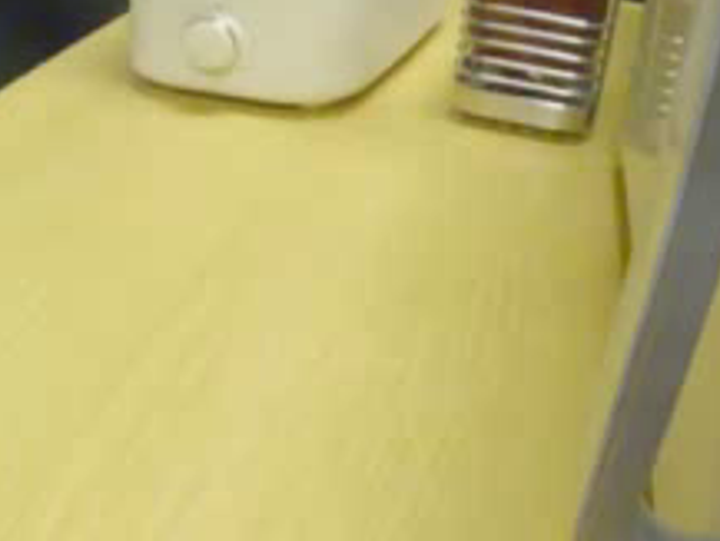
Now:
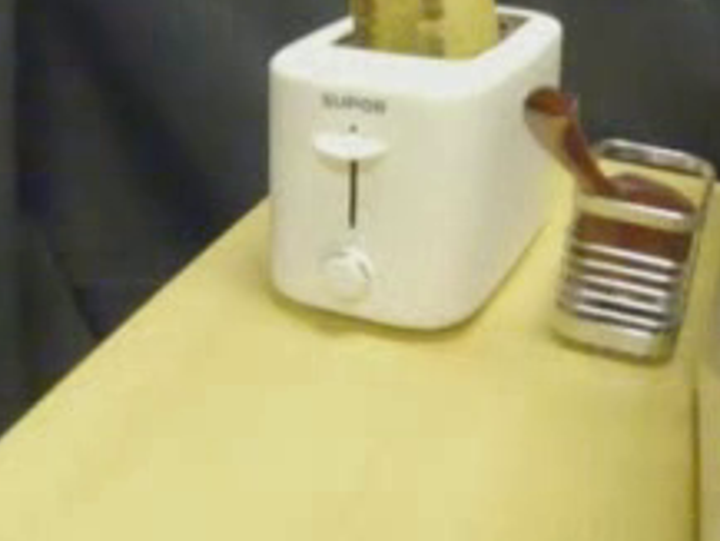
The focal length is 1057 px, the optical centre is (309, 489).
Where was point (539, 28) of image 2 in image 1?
out of view
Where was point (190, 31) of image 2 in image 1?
out of view
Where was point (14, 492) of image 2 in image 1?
out of view
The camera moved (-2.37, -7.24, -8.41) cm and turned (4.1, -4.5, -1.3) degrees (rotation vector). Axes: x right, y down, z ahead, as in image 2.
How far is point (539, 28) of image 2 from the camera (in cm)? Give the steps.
In image 1: out of view, so can't triangulate
Estimated depth: about 63.7 cm
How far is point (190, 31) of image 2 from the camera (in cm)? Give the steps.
In image 1: out of view, so can't triangulate
Estimated depth: about 88.6 cm
